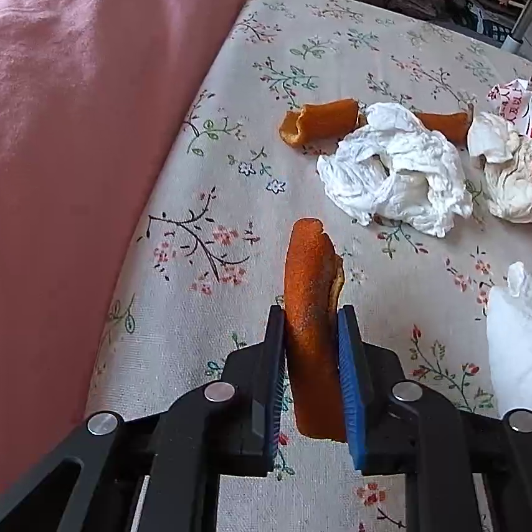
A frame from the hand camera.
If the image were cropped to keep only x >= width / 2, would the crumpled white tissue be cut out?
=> no
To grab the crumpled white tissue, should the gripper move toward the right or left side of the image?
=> right
